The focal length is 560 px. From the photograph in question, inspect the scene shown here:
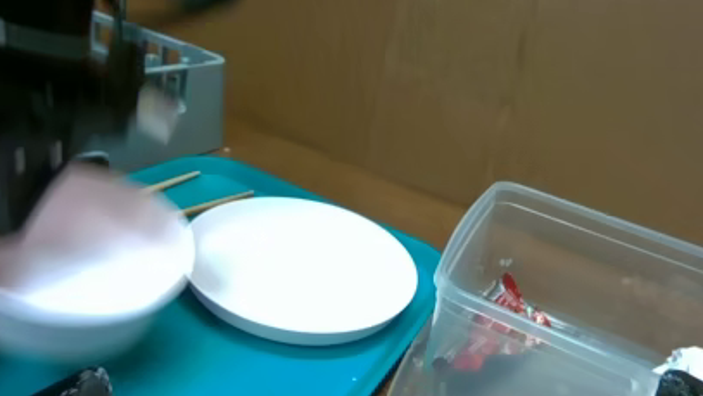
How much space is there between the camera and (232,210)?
0.49 m

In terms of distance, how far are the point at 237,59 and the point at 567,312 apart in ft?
1.70

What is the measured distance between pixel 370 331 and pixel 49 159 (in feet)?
0.73

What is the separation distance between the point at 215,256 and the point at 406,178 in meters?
0.30

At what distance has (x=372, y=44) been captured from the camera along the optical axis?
2.102ft

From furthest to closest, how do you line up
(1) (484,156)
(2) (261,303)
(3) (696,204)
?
(1) (484,156) > (3) (696,204) > (2) (261,303)

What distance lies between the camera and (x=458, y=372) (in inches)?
12.18

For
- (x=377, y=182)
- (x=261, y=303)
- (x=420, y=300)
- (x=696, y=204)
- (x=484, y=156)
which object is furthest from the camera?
(x=377, y=182)

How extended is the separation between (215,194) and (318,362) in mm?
236

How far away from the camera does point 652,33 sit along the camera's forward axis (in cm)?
50.3

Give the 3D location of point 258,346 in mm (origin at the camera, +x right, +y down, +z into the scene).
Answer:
(-61, 98, 373)

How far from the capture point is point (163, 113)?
1.234ft

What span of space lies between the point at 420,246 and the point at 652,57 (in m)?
0.28

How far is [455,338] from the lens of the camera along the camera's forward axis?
0.30m

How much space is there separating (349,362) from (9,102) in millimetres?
245

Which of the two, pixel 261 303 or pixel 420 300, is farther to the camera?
pixel 420 300

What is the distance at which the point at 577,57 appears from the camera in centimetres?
54.1

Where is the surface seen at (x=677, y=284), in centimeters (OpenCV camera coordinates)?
(24.5, 6.5, 40.6)

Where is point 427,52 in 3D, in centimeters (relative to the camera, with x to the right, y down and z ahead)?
(8.5, -16.0, 61.3)

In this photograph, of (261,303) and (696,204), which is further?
(696,204)

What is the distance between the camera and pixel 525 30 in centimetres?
55.6

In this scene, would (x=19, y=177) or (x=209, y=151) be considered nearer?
(x=19, y=177)

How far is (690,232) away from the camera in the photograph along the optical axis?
541 millimetres
